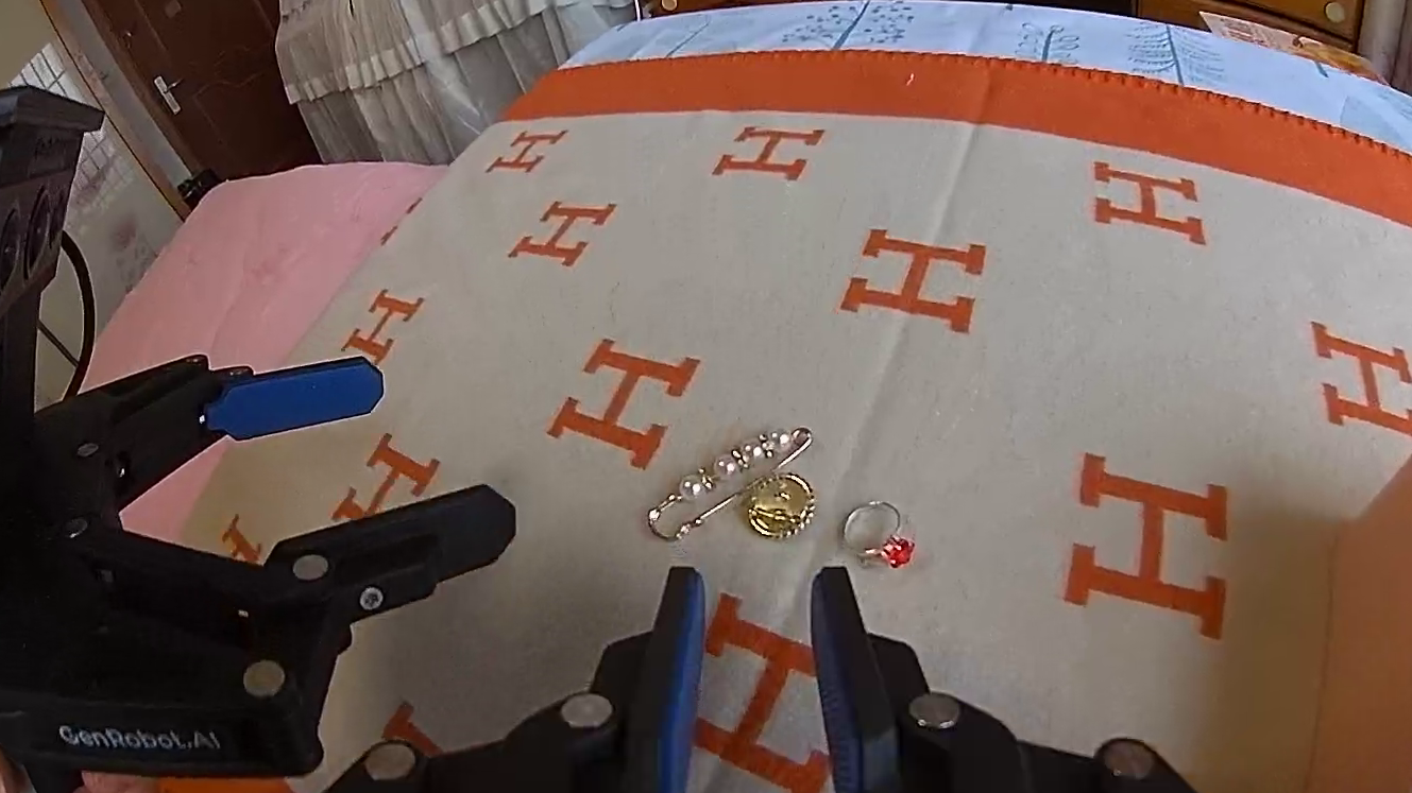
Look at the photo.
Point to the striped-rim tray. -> I don't see a striped-rim tray.
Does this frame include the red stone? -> yes
